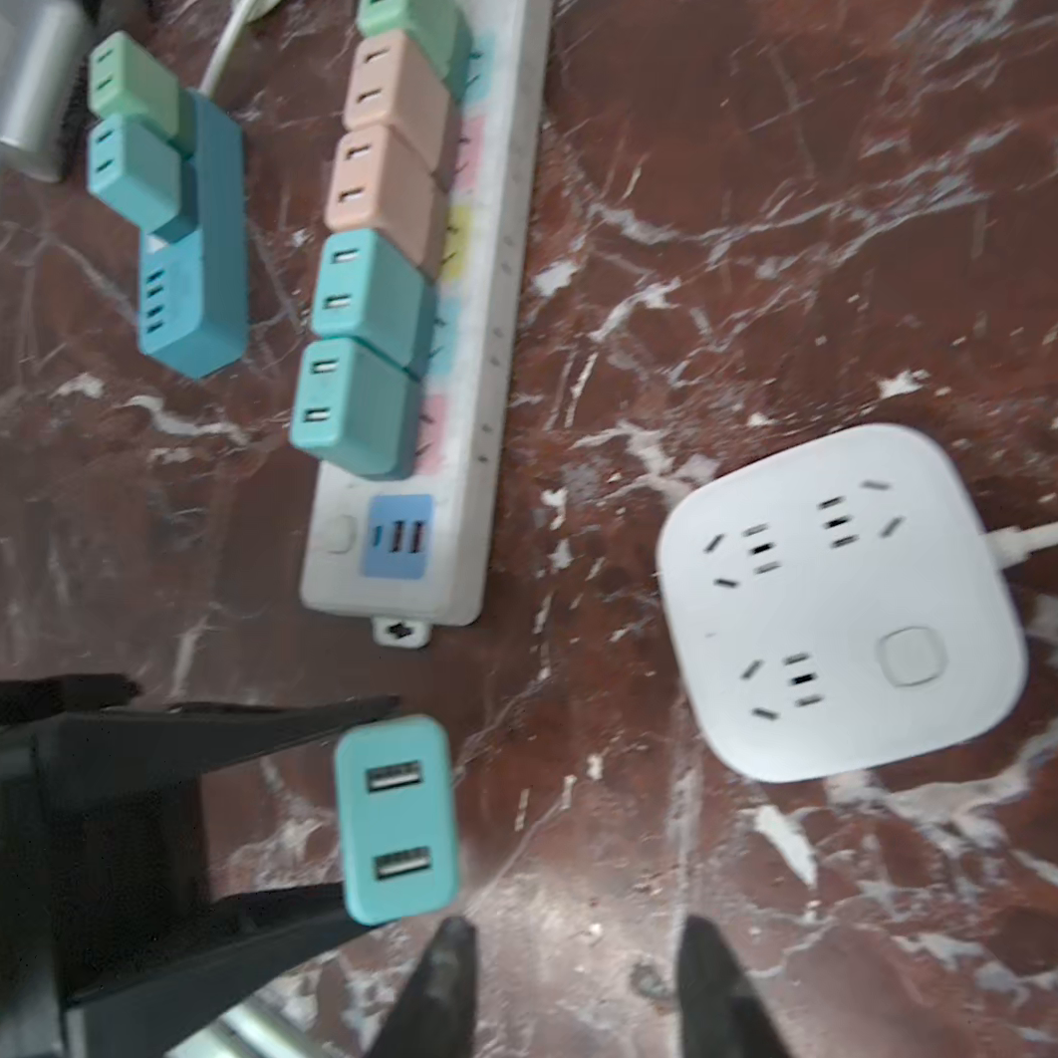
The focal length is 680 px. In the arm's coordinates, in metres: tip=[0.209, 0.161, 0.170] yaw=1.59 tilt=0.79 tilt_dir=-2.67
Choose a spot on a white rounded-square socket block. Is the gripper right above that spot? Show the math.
White rounded-square socket block: at (842, 618)
Spot straight below the gripper: (749, 812)
Offset right in the picture: about 0.037 m
Offset up in the picture: about 0.059 m
Picture right, in the arm's axes = (cos(yaw), sin(yaw)) = (cos(1.59), sin(1.59)) = (-0.019, 1.000)
Picture up, in the arm's axes = (-sin(yaw), cos(yaw)) = (-1.000, -0.019)
Move = offset right * picture right + offset up * picture up = 0.037 * (-0.019, 1.000) + 0.059 * (-1.000, -0.019) = (-0.060, 0.036) m
Goal = tip + move = (0.209, 0.161) + (-0.060, 0.036) = (0.149, 0.197) m
Distance to move = sqrt((-0.060)^2 + 0.036^2) = 0.070 m
Lined up (within 0.02 m)? 0.070 >= 0.02, so no
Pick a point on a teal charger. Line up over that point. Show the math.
Teal charger: at (357, 397)
Spot straight below the gripper: (749, 812)
Offset right in the picture: about -0.123 m
Offset up in the picture: about 0.142 m
Picture right, in the arm's axes = (cos(yaw), sin(yaw)) = (cos(1.59), sin(1.59)) = (-0.019, 1.000)
Picture up, in the arm's axes = (-sin(yaw), cos(yaw)) = (-1.000, -0.019)
Move = offset right * picture right + offset up * picture up = -0.123 * (-0.019, 1.000) + 0.142 * (-1.000, -0.019) = (-0.140, -0.126) m
Goal = tip + move = (0.209, 0.161) + (-0.140, -0.126) = (0.069, 0.035) m
Distance to move = sqrt((-0.140)^2 + (-0.126)^2) = 0.188 m
Lined up before moving (within 0.02 m)? 0.188 >= 0.02, so no
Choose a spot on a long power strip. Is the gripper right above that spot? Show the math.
Long power strip: at (396, 539)
Spot straight below the gripper: (749, 812)
Offset right in the picture: about -0.135 m
Offset up in the picture: about 0.103 m
Picture right, in the arm's axes = (cos(yaw), sin(yaw)) = (cos(1.59), sin(1.59)) = (-0.019, 1.000)
Picture up, in the arm's axes = (-sin(yaw), cos(yaw)) = (-1.000, -0.019)
Move = offset right * picture right + offset up * picture up = -0.135 * (-0.019, 1.000) + 0.103 * (-1.000, -0.019) = (-0.100, -0.137) m
Goal = tip + move = (0.209, 0.161) + (-0.100, -0.137) = (0.109, 0.024) m
Distance to move = sqrt((-0.100)^2 + (-0.137)^2) = 0.170 m
Lined up (within 0.02 m)? 0.170 >= 0.02, so no
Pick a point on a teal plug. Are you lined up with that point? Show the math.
Teal plug: at (390, 759)
Spot straight below the gripper: (749, 812)
Offset right in the picture: about -0.061 m
Offset up in the picture: about 0.022 m
Picture right, in the arm's axes = (cos(yaw), sin(yaw)) = (cos(1.59), sin(1.59)) = (-0.019, 1.000)
Picture up, in the arm's axes = (-sin(yaw), cos(yaw)) = (-1.000, -0.019)
Move = offset right * picture right + offset up * picture up = -0.061 * (-0.019, 1.000) + 0.022 * (-1.000, -0.019) = (-0.021, -0.061) m
Goal = tip + move = (0.209, 0.161) + (-0.021, -0.061) = (0.188, 0.100) m
Distance to move = sqrt((-0.021)^2 + (-0.061)^2) = 0.065 m
Lined up (within 0.02 m)? 0.065 >= 0.02, so no
